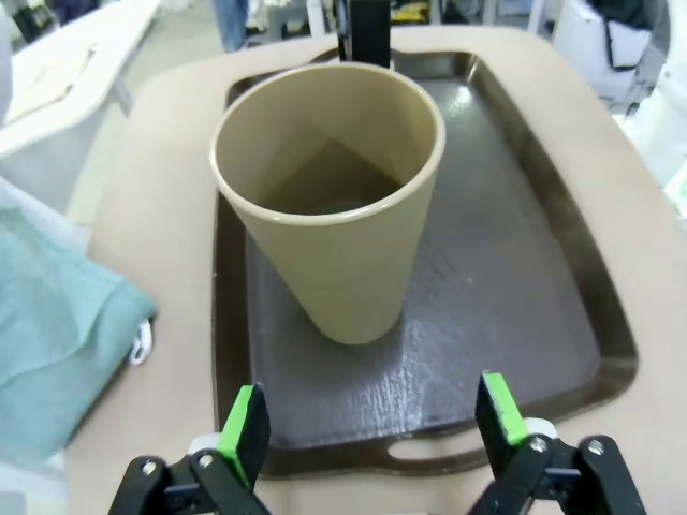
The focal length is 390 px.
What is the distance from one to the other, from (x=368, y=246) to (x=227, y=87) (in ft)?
1.31

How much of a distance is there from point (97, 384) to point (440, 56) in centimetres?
47.0

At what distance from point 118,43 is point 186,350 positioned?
0.70 meters

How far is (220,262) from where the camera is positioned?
0.932 feet

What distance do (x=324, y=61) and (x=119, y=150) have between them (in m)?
0.26

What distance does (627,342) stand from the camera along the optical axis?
0.723ft

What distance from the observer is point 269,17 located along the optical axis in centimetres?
161.4

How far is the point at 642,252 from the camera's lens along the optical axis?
281 mm

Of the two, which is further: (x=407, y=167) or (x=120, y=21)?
(x=120, y=21)

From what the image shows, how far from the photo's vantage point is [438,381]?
0.24 metres

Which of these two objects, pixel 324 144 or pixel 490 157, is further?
pixel 490 157

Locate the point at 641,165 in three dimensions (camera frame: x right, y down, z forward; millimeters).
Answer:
(328, -108, 333)

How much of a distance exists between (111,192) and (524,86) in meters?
0.49

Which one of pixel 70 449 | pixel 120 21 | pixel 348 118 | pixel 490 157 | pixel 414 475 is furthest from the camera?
pixel 120 21

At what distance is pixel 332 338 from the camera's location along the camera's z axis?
257mm

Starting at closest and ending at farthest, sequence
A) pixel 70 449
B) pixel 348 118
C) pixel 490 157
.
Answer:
pixel 348 118, pixel 70 449, pixel 490 157

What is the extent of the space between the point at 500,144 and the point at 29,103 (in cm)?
82.6

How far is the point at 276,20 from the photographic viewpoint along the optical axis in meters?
1.63

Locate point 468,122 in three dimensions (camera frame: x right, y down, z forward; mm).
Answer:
(126, -142, 364)

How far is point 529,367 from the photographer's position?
240 mm

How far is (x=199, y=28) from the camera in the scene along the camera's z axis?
2.33 meters

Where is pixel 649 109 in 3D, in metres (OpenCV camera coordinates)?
(0.470, -0.236, 0.433)

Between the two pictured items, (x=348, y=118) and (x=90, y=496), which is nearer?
(x=348, y=118)
